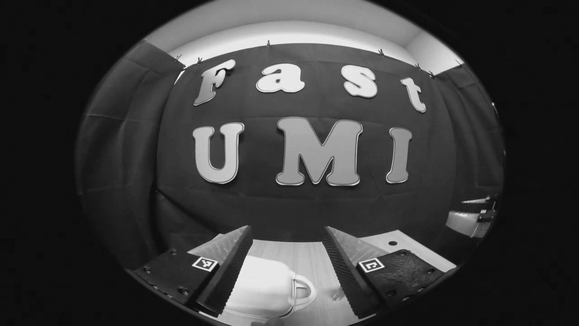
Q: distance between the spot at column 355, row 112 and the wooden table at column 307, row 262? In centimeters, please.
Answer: 85.4
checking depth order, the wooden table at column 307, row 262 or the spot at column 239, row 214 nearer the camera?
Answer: wooden table at column 307, row 262
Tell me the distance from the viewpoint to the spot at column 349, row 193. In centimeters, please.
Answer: 66.2
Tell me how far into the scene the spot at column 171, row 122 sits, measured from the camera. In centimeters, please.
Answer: 64.9
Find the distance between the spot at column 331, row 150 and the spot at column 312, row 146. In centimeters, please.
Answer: 9.1
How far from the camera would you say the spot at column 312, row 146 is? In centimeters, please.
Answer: 63.4
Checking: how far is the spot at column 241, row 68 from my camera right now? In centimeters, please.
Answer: 64.0
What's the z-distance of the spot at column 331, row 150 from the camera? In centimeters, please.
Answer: 62.9
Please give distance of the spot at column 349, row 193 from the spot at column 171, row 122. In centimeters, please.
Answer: 113.5
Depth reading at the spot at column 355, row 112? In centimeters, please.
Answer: 58.9
